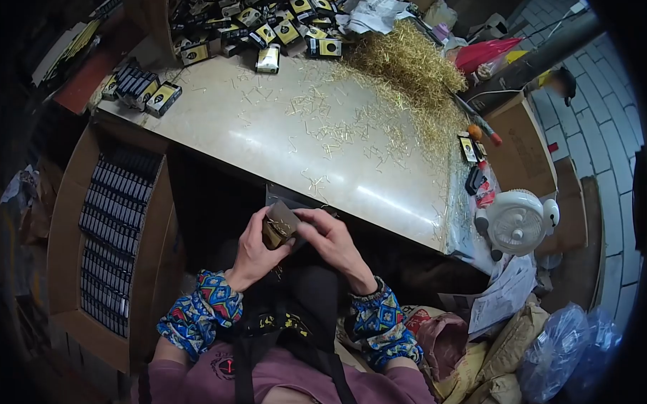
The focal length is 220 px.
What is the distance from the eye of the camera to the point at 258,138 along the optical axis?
0.404 meters

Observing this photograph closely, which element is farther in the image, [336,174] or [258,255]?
[336,174]

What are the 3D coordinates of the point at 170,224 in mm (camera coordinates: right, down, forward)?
(-416, 63, 491)

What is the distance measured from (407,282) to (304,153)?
0.918 metres

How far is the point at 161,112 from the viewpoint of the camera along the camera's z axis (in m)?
0.336

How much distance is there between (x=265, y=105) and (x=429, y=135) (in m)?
0.453

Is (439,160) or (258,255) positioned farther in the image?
(439,160)

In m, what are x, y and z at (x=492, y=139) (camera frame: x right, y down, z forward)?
(0.414, -0.151, 0.400)

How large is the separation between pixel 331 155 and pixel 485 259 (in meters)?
0.587

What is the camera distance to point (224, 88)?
0.400 m

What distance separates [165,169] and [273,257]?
313 mm

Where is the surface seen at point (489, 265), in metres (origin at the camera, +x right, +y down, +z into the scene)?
(0.559, 0.214, 0.553)

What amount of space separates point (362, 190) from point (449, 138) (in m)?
0.394

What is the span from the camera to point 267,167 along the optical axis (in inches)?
15.62

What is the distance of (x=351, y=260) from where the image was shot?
33.5 centimetres

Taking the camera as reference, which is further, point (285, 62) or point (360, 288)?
point (285, 62)

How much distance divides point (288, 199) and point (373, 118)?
292mm

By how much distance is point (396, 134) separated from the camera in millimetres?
517

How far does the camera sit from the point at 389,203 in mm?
466

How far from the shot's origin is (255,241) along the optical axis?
339 millimetres

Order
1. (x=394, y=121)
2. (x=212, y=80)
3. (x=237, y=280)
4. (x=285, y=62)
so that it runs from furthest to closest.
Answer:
(x=394, y=121), (x=285, y=62), (x=212, y=80), (x=237, y=280)

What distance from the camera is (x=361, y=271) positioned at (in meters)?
0.337

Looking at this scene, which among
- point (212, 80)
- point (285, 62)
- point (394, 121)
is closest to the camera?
point (212, 80)
